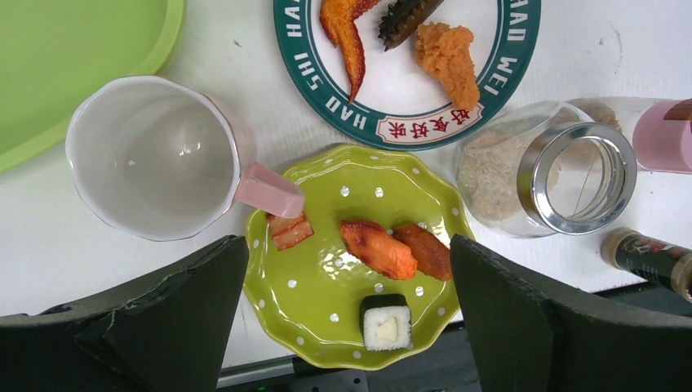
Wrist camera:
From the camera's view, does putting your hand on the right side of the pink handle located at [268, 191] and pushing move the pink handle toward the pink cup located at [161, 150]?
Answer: yes
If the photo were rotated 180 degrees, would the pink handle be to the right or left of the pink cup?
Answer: left
